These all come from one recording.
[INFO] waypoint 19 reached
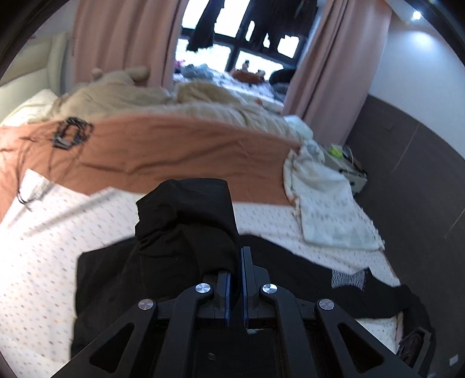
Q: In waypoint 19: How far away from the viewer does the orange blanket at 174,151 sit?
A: About 538 mm
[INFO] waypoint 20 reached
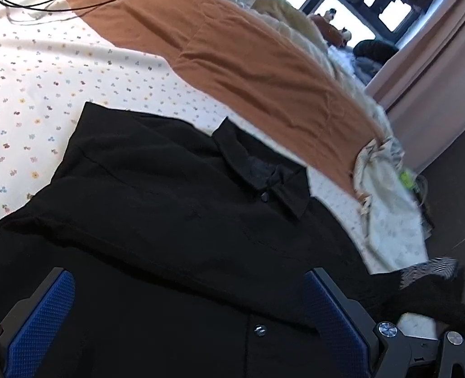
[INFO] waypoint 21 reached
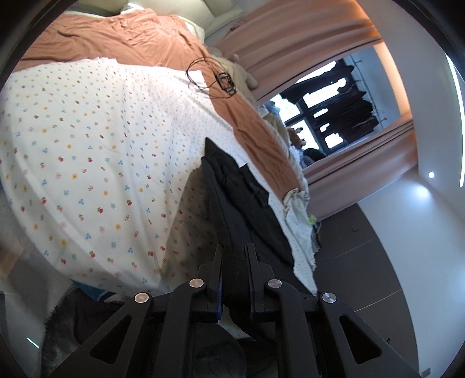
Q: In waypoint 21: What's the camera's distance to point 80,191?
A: About 151 mm
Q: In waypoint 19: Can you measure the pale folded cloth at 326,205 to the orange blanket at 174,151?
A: About 558 mm
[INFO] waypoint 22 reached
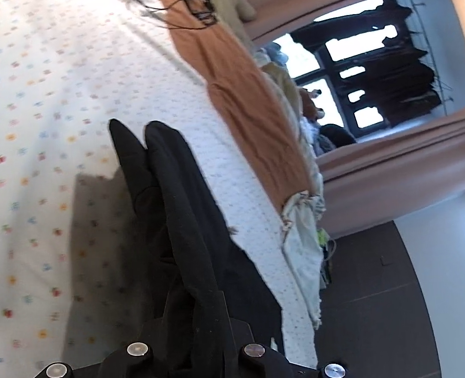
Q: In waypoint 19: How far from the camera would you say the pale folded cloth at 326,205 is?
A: About 617 mm
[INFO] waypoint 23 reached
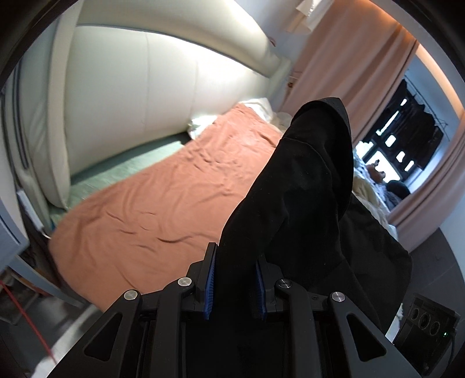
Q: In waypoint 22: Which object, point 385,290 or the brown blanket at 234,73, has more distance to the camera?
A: Point 385,290
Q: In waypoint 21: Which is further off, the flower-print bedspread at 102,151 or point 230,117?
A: Point 230,117
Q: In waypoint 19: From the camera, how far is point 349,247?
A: About 490 mm
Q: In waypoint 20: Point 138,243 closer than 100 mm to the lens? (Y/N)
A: N
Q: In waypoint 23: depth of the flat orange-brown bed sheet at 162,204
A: About 466 mm
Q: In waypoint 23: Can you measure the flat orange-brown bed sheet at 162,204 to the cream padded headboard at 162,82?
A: About 365 mm
